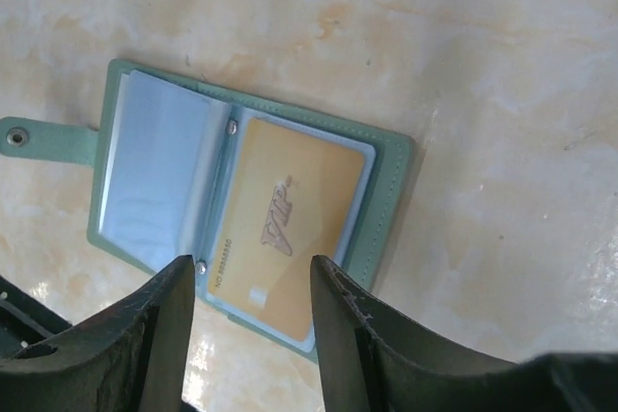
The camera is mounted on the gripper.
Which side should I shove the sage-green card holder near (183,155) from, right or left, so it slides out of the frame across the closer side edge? right
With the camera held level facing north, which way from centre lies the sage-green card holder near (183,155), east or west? west
